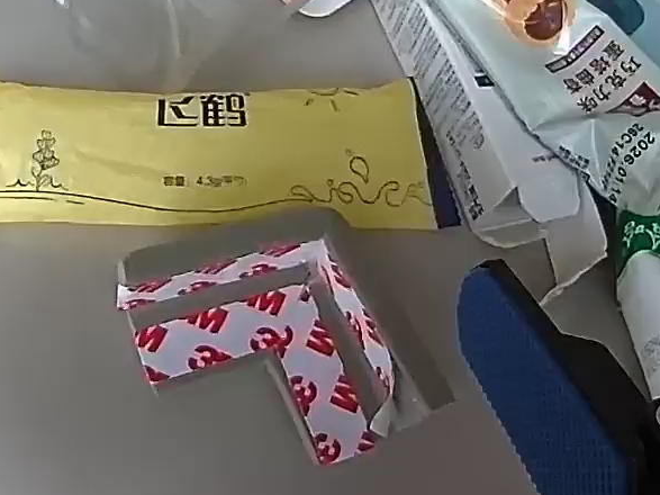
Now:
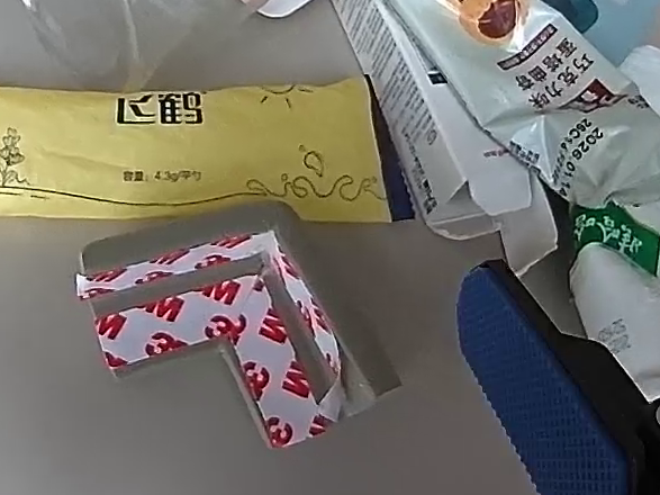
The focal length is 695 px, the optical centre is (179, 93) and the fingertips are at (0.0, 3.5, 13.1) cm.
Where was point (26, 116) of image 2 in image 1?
[60, 117]
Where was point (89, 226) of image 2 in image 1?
[129, 233]
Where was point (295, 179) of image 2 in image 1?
[340, 184]
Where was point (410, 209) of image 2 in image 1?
[456, 216]
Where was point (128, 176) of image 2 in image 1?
[169, 180]
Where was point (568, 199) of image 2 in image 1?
[617, 206]
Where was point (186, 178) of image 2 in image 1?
[228, 183]
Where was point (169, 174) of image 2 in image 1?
[211, 179]
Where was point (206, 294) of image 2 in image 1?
[251, 304]
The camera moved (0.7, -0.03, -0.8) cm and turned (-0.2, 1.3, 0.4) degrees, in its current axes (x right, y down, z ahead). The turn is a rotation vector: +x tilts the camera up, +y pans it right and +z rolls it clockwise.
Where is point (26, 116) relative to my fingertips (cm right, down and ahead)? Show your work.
Same point in image 1: (60, 117)
Lens distortion: too large to triangulate
Depth by eye ≈ 18.4 cm
Right of the camera = (x - centre x) × depth / focal length = (26 - 179) × 18.4 / 695 = -4.1 cm
Down from the camera = (y - centre y) × depth / focal length = (116 - 93) × 18.4 / 695 = 0.6 cm
Offset = (right, down, depth) - fingertips = (-4.1, 0.6, 18.4) - (0.0, 3.5, 13.1) = (-4.1, -2.9, 5.3) cm
Between the fingers? no
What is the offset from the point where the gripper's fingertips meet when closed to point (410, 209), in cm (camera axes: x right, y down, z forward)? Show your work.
Same point in image 1: (456, 216)
Lens distortion: too large to triangulate
Depth by eye ≈ 19.9 cm
Right of the camera ≈ 7.0 cm
Down from the camera ≈ 3.5 cm
Offset = (right, down, depth) - fingertips = (7.0, 3.5, 19.9) - (0.0, 3.5, 13.1) = (7.0, 0.0, 6.8) cm
Between the fingers? no
